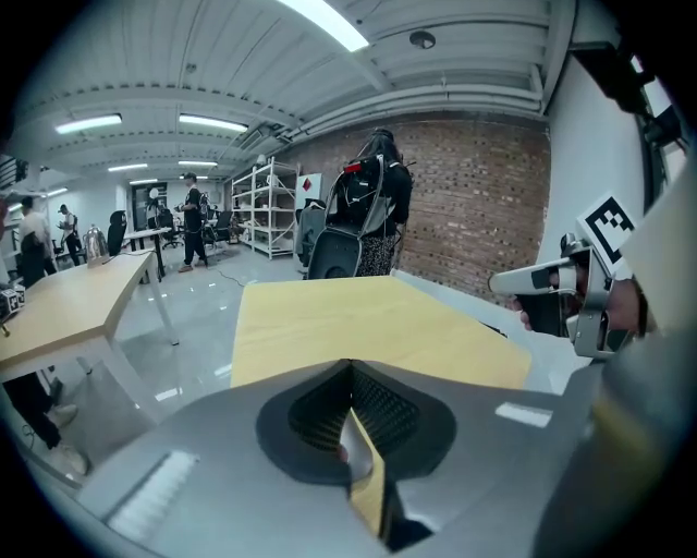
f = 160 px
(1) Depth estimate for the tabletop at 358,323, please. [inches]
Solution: 14.6
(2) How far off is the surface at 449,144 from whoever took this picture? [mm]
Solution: 1420
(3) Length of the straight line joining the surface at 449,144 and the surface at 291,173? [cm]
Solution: 301.0
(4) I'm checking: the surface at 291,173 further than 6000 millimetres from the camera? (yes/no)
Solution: no
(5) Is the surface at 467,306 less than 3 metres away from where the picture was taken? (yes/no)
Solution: yes
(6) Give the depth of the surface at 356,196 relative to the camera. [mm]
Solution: 837
